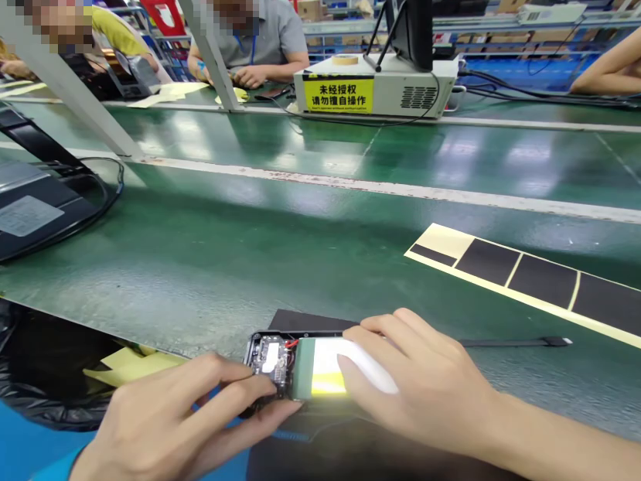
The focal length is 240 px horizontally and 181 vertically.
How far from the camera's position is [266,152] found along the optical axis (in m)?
1.308

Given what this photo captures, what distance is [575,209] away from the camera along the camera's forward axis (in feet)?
1.283

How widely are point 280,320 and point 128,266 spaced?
262 millimetres

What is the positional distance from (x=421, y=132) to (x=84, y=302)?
90.3cm

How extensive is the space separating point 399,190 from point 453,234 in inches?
6.11

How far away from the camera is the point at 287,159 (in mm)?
5021

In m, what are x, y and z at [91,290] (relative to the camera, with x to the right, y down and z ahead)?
(-0.309, 0.091, 0.327)

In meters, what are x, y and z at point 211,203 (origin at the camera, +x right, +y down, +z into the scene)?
(-0.204, -0.092, 0.463)

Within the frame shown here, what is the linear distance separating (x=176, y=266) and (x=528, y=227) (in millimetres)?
528

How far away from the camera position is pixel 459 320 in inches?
10.23

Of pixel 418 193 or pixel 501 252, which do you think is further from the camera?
pixel 418 193

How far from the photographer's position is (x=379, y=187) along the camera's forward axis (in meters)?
0.455

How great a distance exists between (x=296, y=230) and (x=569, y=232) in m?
0.410

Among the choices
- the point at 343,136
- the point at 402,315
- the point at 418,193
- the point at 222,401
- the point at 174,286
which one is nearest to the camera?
the point at 222,401

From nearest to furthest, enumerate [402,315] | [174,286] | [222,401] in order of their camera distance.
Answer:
1. [222,401]
2. [402,315]
3. [174,286]

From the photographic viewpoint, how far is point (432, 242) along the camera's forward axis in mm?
346

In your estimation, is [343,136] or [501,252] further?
[343,136]

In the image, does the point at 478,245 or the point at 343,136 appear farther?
the point at 343,136

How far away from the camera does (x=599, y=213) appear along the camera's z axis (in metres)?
0.385

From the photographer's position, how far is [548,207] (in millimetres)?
395

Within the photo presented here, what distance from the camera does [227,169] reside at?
54.4 centimetres

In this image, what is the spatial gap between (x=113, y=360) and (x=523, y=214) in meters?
1.013

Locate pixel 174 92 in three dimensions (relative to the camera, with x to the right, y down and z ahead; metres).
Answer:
(-0.638, -0.855, 1.107)
